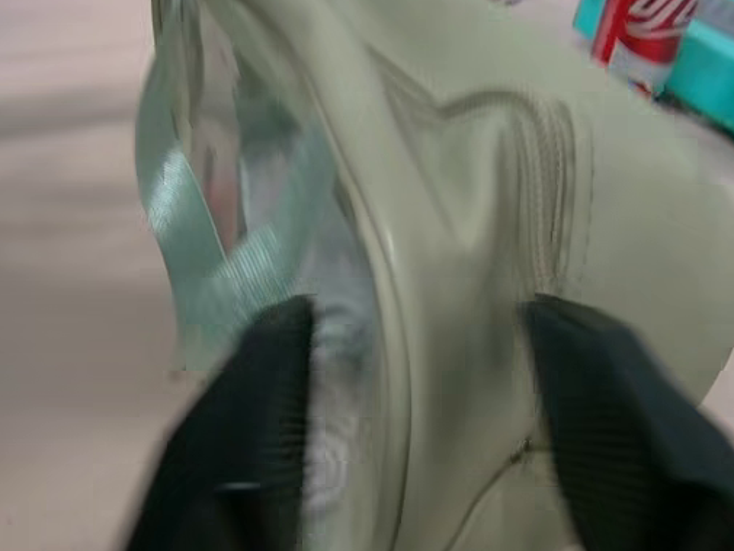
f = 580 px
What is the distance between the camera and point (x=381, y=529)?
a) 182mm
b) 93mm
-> b)
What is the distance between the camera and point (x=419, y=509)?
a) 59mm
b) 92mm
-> b)
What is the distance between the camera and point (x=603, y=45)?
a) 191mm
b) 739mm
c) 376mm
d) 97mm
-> c)
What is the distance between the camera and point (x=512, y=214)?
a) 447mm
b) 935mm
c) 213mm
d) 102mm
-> d)
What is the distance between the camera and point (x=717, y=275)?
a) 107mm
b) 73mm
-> a)
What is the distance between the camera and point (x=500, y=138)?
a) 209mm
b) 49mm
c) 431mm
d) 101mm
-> d)
